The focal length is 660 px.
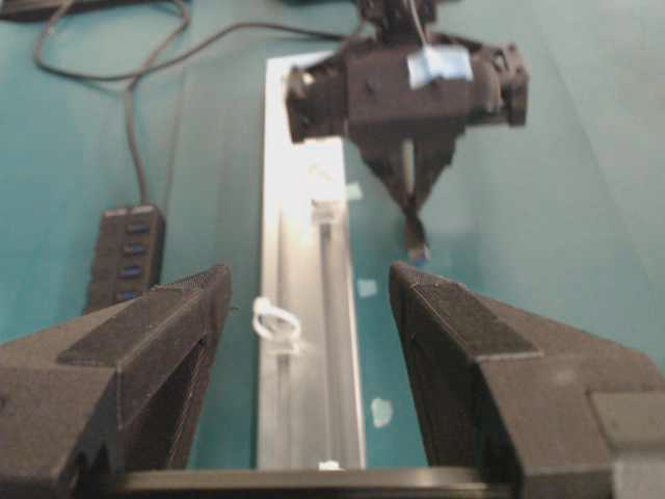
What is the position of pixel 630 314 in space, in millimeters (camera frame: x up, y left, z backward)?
(-44, -205, -420)

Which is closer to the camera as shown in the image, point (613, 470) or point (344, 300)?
point (613, 470)

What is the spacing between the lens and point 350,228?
0.495 m

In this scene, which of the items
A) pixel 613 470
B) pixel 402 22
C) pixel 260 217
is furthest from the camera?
pixel 260 217

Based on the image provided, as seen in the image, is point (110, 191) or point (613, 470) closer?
point (613, 470)

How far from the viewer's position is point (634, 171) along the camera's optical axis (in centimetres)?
49.1

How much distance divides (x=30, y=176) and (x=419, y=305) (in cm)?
54.2

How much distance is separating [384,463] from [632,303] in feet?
0.629

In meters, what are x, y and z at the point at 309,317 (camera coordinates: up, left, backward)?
(-0.046, 0.001, -0.431)

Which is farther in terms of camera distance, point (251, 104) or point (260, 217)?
point (251, 104)

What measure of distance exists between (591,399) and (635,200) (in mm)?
449

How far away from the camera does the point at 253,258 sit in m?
0.491

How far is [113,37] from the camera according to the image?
0.691 meters

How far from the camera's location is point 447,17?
0.625 m

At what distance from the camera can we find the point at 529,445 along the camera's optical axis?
0.070m

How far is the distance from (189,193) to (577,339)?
1.545 ft

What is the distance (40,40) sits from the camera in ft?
2.318

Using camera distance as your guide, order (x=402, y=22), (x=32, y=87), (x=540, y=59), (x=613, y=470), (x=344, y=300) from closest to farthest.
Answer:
(x=613, y=470) → (x=402, y=22) → (x=344, y=300) → (x=540, y=59) → (x=32, y=87)

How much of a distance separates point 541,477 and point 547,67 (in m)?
0.565

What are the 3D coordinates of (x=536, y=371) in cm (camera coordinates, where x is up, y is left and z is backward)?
(-1.6, -2.9, -8.3)

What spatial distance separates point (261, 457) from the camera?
37.9 centimetres

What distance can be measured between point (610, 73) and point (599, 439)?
56.2 centimetres

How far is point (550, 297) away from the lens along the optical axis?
1.430ft
